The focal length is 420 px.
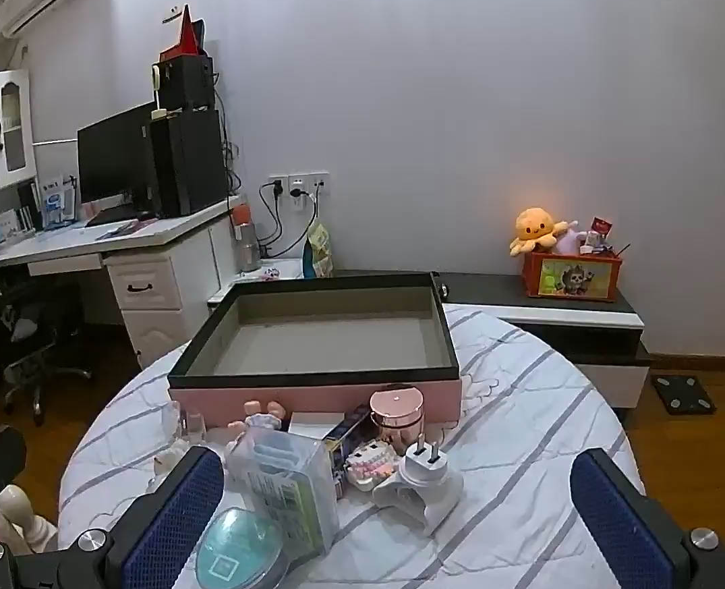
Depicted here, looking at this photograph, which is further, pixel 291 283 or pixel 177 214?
pixel 177 214

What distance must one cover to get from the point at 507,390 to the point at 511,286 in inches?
42.84

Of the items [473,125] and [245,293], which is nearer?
[245,293]

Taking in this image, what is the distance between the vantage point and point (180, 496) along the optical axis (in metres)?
0.079

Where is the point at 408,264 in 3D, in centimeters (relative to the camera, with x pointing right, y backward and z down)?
(17.6, -160.1, -11.8)

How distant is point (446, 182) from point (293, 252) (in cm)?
66.2

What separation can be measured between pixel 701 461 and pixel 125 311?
208.7cm

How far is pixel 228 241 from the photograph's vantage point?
1526 mm

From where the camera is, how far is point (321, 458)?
24.2 centimetres

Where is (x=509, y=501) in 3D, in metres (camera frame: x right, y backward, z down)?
(0.110, -0.272, 0.155)

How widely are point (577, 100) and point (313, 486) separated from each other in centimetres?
150.2

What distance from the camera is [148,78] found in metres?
1.505

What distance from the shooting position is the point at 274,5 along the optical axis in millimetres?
1299

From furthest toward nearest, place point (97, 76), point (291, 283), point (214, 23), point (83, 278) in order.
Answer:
point (83, 278), point (97, 76), point (214, 23), point (291, 283)

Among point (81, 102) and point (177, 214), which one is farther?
point (81, 102)

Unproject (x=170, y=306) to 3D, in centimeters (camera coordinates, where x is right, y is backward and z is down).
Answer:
(-62.7, -126.3, 2.8)

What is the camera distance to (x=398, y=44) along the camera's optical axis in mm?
1288

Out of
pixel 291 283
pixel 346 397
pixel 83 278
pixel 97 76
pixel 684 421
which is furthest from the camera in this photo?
pixel 83 278

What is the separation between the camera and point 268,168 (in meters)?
1.571

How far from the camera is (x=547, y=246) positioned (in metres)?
1.252

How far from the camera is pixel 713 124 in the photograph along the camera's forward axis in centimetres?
108.2

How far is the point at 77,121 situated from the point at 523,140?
2101mm

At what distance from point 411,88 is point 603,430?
133.4 cm
